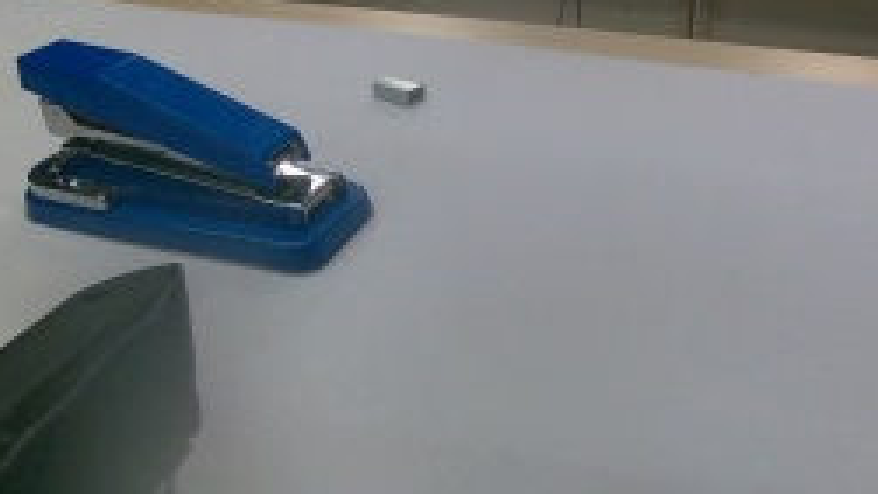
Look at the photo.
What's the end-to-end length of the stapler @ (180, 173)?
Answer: roughly 128 mm
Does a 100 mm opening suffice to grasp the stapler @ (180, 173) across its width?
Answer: yes
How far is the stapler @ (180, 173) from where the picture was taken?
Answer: roughly 276 mm
